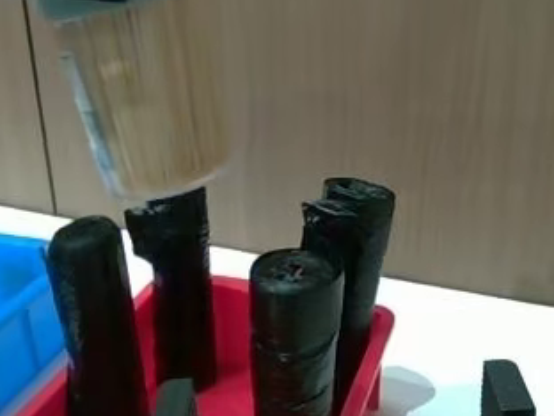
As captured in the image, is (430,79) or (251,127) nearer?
(430,79)

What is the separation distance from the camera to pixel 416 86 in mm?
577

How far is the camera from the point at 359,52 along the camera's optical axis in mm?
584

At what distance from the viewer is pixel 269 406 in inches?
14.15

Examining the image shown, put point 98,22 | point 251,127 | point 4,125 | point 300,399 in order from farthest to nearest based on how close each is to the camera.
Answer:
point 4,125, point 251,127, point 300,399, point 98,22

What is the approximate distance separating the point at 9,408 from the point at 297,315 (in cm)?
27.3

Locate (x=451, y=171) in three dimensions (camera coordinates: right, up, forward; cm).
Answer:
(15.1, 3.2, 59.5)

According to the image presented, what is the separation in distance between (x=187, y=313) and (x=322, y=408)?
0.502 feet

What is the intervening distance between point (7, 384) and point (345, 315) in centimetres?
24.1

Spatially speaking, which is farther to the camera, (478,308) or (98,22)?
(478,308)

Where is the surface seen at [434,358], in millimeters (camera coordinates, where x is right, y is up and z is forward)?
(123, -117, 546)

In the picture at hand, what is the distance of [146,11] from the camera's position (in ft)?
0.671

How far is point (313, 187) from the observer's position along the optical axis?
0.652 meters

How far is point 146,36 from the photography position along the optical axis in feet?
0.680

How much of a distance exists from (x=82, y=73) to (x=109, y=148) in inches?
0.97

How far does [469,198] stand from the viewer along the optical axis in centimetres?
59.8

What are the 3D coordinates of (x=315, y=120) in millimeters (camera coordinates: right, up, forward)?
(35, 79, 625)

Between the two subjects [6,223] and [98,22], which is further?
[6,223]

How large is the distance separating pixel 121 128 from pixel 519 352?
0.431 m

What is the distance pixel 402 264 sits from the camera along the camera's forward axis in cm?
64.9

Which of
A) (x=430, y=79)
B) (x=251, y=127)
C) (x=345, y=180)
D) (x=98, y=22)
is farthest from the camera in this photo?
(x=251, y=127)

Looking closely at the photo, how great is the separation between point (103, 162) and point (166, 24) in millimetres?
49

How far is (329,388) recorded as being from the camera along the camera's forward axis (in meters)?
0.360
